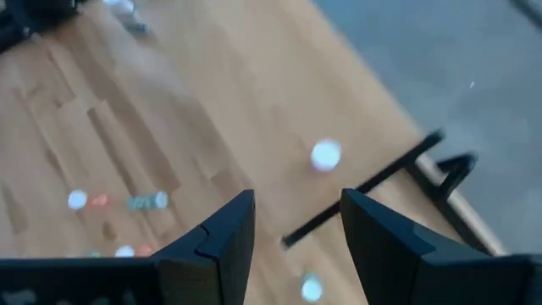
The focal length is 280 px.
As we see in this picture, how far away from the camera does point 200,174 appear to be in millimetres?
478

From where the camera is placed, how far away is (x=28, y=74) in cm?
54.0

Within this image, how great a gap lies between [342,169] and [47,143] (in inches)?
21.46

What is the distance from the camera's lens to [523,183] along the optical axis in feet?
4.019

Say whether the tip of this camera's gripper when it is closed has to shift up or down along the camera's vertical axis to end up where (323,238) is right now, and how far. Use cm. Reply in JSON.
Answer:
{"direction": "down", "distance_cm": 12.0}

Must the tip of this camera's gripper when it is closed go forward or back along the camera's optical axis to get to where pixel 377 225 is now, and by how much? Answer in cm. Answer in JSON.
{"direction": "back", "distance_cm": 3.3}

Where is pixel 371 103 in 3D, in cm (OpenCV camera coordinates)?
(11.2, -5.9, 32.6)

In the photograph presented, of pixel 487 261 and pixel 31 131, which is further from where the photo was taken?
pixel 31 131

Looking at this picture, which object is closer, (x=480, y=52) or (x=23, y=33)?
(x=23, y=33)

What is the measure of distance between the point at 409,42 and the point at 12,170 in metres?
1.567

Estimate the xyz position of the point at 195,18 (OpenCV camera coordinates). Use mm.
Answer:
(-110, -182, 365)

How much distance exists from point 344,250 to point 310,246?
5.4 centimetres

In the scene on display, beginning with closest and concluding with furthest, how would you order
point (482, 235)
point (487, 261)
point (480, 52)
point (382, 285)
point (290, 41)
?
1. point (487, 261)
2. point (382, 285)
3. point (290, 41)
4. point (482, 235)
5. point (480, 52)

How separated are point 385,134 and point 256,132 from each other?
15.2 cm

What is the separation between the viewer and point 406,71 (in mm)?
1348

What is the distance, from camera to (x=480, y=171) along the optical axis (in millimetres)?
1243

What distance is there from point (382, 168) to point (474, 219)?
238 mm

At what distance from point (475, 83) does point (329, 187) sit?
4.608 feet

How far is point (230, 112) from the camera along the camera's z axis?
338mm

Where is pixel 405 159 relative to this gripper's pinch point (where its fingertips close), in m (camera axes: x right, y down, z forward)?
(0.122, -0.012, 0.174)

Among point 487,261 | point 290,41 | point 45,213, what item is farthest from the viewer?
point 45,213

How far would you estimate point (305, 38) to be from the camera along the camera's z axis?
0.349m

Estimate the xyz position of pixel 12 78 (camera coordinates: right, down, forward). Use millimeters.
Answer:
(-529, -150, 541)

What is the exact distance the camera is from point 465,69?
1334mm

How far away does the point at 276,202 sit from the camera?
0.313 m

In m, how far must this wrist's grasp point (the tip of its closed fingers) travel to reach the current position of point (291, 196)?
0.206

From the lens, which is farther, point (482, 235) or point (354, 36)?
point (354, 36)
